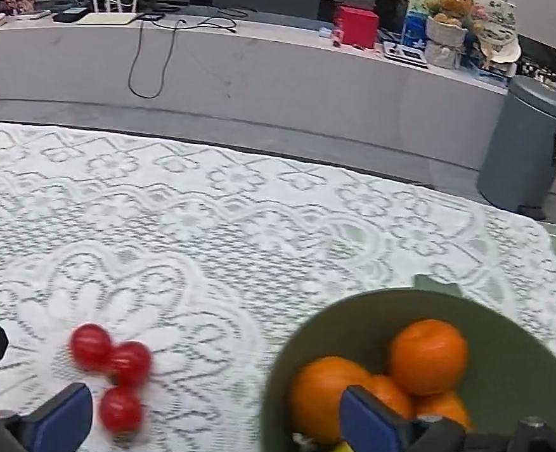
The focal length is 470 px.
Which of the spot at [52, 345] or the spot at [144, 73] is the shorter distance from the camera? The spot at [52, 345].
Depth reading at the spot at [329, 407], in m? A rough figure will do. ~0.2 m.
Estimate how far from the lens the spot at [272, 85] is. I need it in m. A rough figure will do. ~1.5 m.
